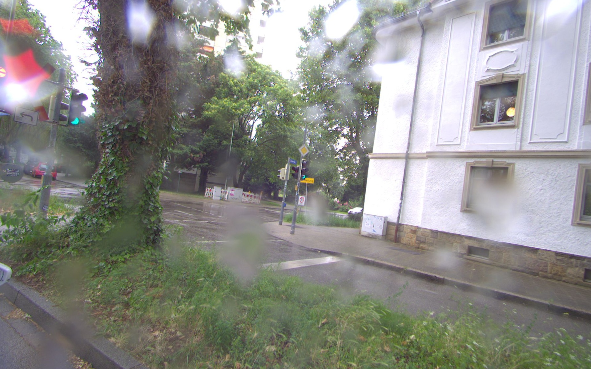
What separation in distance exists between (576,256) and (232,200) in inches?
1123

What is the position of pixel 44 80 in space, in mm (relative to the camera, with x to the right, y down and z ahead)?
(-5471, -2346, 6591)

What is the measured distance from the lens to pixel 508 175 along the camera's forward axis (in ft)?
34.5

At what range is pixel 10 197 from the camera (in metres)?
9.49

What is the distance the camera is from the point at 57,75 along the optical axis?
6654 millimetres

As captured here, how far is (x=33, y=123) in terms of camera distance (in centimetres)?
653

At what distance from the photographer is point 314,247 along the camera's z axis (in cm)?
1054

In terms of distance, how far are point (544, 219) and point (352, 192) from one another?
56570 mm

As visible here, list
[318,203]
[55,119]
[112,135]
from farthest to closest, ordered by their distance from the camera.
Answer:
[318,203] > [112,135] > [55,119]

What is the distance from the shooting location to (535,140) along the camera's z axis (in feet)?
32.9

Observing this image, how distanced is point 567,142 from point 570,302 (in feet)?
16.9

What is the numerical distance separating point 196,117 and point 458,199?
30.9 meters

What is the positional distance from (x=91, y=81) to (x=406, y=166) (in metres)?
11.6

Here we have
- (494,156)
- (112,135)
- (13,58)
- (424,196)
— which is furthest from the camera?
(112,135)

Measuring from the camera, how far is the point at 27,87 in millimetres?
6367

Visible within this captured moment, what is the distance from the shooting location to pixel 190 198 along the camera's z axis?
96.9 ft

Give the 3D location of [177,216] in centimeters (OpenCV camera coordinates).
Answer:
(-523, 100, 1328)

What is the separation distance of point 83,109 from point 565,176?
1353cm

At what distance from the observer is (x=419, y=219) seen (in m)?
12.9

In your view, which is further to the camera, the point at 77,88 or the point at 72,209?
the point at 72,209

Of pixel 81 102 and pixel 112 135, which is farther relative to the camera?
pixel 112 135

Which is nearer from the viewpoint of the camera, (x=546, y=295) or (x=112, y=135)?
(x=546, y=295)

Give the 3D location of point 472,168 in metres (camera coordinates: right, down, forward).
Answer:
(6.60, -0.86, 11.43)
